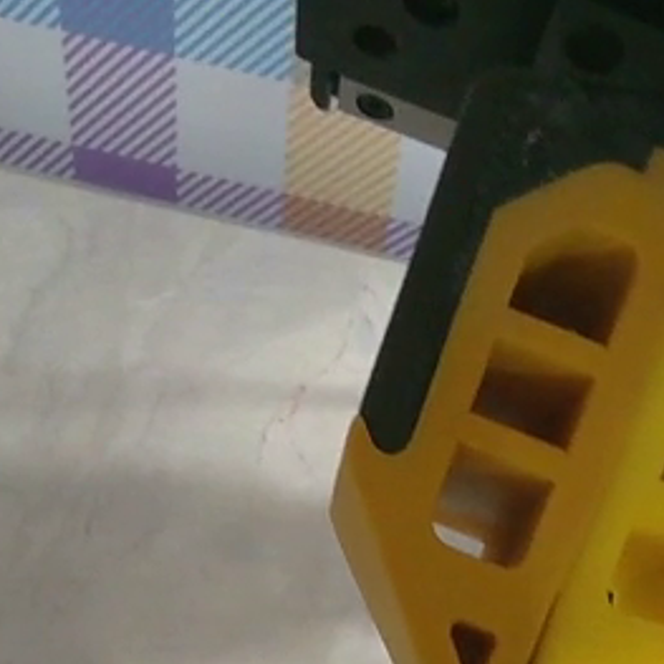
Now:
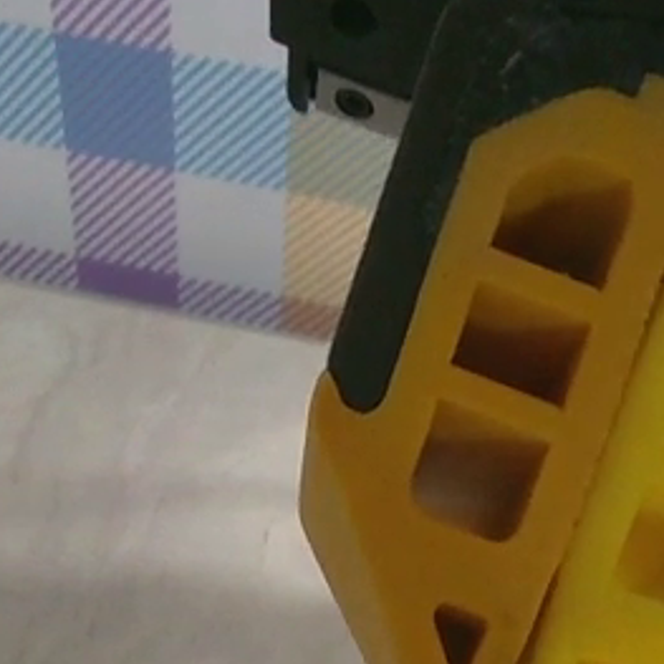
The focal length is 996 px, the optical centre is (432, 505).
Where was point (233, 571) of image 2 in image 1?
[231, 470]
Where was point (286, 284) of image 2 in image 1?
[288, 180]
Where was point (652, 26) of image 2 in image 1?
moved
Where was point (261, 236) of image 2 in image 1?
[263, 129]
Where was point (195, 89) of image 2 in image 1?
out of view
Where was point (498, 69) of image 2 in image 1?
moved
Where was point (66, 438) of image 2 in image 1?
[63, 331]
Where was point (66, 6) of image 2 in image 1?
out of view
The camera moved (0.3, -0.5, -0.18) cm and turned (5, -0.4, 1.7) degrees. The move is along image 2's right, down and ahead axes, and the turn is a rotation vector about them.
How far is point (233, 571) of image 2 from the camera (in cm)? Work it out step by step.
Same point in image 1: (231, 470)
Lens distortion: small
Without the rotation = (231, 470) rotated by (-5, 0.4, -1.7) degrees = (238, 563)
Shift in y = 563 - 571 = -8 px, too small to triangulate
Estimated depth ≈ 54.9 cm
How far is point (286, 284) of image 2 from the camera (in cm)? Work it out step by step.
Same point in image 1: (288, 180)
Lens distortion: small
Without the rotation = (288, 180) rotated by (-5, 0.4, -1.7) degrees = (290, 278)
Shift in y = 278 - 284 = -6 px, too small to triangulate
Estimated depth ≈ 80.5 cm
